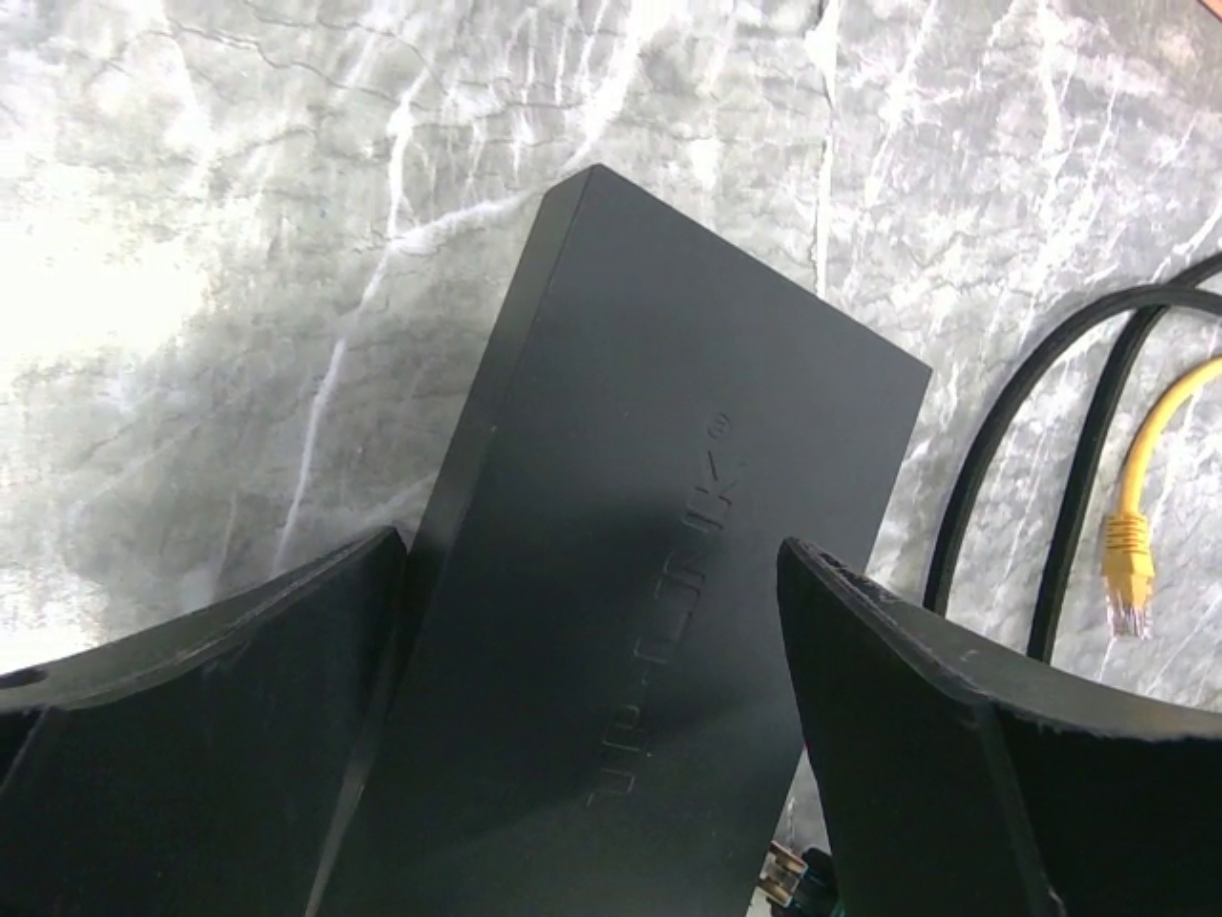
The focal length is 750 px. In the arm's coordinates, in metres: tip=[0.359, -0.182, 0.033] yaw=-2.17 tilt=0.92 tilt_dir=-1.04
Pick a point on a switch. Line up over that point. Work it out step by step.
Switch: at (650, 574)
Spot straight below the gripper: (578, 552)
Gap right in the image ≈ 0.011 m
Gap up in the image ≈ -0.003 m
Image right, in the arm's axes = (cos(yaw), sin(yaw)) = (cos(-2.17), sin(-2.17)) = (-0.564, -0.826)
Image up, in the arm's axes = (-sin(yaw), cos(yaw)) = (0.826, -0.564)
Move = gap right * image right + gap up * image up = 0.011 * (-0.564, -0.826) + (-0.003) * (0.826, -0.564) = (-0.009, -0.007) m
New position = tip + move = (0.359, -0.182) + (-0.009, -0.007) = (0.350, -0.189) m
Distance to move = sqrt((-0.009)^2 + (-0.007)^2) = 0.011 m
Lined up to begin with (within 0.02 m)? 0.011 < 0.02, so yes
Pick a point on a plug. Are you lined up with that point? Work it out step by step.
Plug: at (787, 875)
Spot straight below the gripper: (578, 552)
Gap right in the image ≈ 0.066 m
Gap up in the image ≈ -0.094 m
Image right, in the arm's axes = (cos(yaw), sin(yaw)) = (cos(-2.17), sin(-2.17)) = (-0.564, -0.826)
Image up, in the arm's axes = (-sin(yaw), cos(yaw)) = (0.826, -0.564)
Move = gap right * image right + gap up * image up = 0.066 * (-0.564, -0.826) + (-0.094) * (0.826, -0.564) = (-0.115, -0.002) m
New position = tip + move = (0.359, -0.182) + (-0.115, -0.002) = (0.244, -0.184) m
Distance to move = sqrt((-0.115)^2 + (-0.002)^2) = 0.115 m
Lined up (within 0.02 m)? 0.115 >= 0.02, so no
